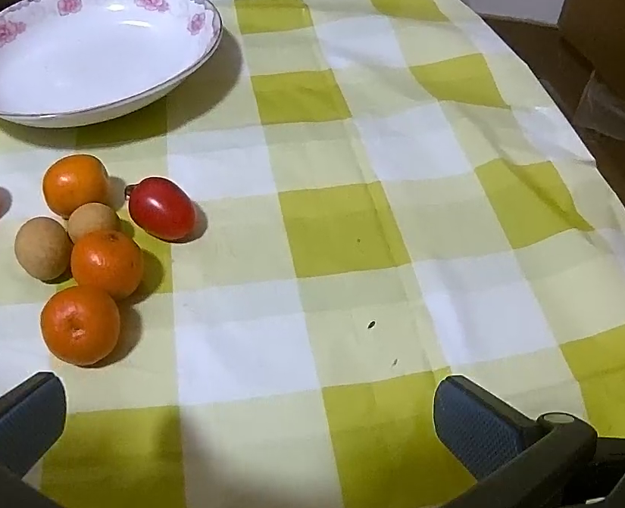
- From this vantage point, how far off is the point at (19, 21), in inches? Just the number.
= 14.2
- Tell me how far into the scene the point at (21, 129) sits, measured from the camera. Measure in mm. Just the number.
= 317
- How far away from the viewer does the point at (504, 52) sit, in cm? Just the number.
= 38.5
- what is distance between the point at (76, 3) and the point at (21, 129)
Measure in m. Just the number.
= 0.135
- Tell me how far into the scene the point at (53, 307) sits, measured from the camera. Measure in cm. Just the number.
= 20.9
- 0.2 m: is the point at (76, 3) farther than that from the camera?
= Yes
